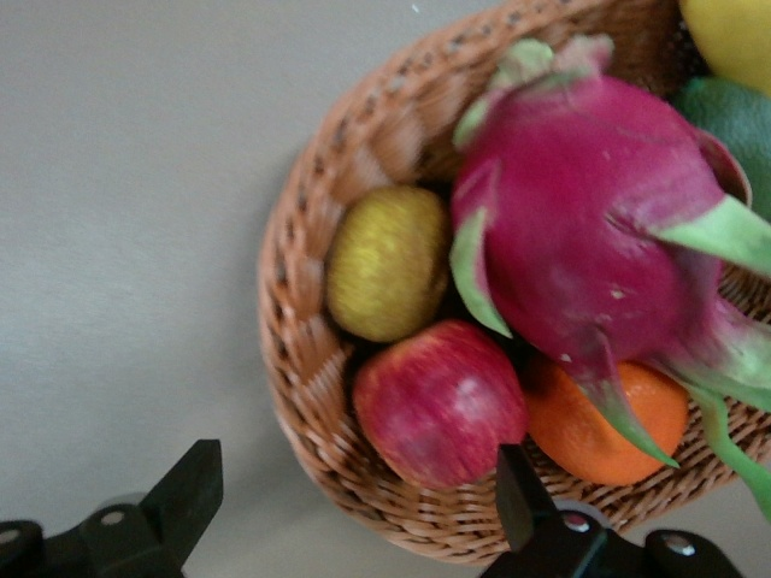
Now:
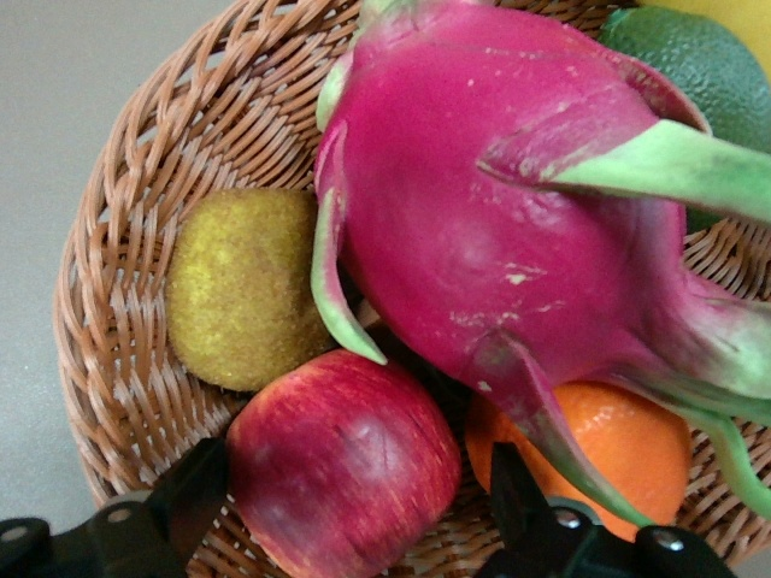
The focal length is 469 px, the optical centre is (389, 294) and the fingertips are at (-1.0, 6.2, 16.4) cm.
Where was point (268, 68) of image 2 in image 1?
[425, 94]
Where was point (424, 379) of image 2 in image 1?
[504, 348]
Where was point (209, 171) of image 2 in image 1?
[368, 169]
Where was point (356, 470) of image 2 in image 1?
[468, 414]
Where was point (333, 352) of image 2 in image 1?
[442, 323]
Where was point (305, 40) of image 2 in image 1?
[456, 74]
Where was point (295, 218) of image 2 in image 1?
[437, 218]
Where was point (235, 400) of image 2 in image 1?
[351, 343]
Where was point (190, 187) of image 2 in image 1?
[356, 181]
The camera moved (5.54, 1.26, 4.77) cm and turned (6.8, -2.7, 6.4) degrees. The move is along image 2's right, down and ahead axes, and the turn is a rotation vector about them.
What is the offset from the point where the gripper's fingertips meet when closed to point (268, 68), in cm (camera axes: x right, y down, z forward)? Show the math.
Same point in image 1: (425, 94)
Lens distortion: small
With the camera's turn undone = (425, 94) rotated by (-6.8, 2.7, -6.4) degrees = (427, 152)
Parallax in x = 427 - 268 = 159 px
Pixels from centre = 427 - 389 = 38 px
Depth = (focal length * move right - pixels from centre * move ahead) / parallax = (469 * 5.54 - 38 * 4.77) / 159 = (2598.26 - 181.26) / 159 = 2417 / 159 = 15.2 cm
Right of the camera = (x - centre x) * depth / focal length = (268 - 389) * 15.2 / 469 = -3.9 cm
Down from the camera = (y - centre y) * depth / focal length = (68 - 294) * 15.2 / 469 = -7.3 cm
From the fingertips = (right, down, depth) - fingertips = (-3.9, -7.3, 15.2) - (-1.0, 6.2, 16.4) = (-2.9, -13.5, -1.2) cm
Between the fingers? no
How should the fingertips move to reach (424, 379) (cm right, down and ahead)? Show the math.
Same point in image 1: (504, 348)
Lens distortion: small
With the camera's turn undone = (504, 348) rotated by (-6.8, 2.7, -6.4) degrees = (539, 391)
Parallax in x = 539 - 424 = 115 px
Pixels from centre = 539 - 389 = 150 px
Depth = (focal length * move right - pixels from centre * move ahead) / parallax = (469 * 5.54 - 150 * 4.77) / 115 = (2598.26 - 715.5) / 115 = 1882.76 / 115 = 16.4 cm
Right of the camera = (x - centre x) * depth / focal length = (424 - 389) * 16.4 / 469 = 1.2 cm
Down from the camera = (y - centre y) * depth / focal length = (379 - 294) * 16.4 / 469 = 3.0 cm
From the fingertips = (right, down, depth) - fingertips = (1.2, 3.0, 16.4) - (-1.0, 6.2, 16.4) = (2.2, -3.2, 0.0) cm
Between the fingers? no
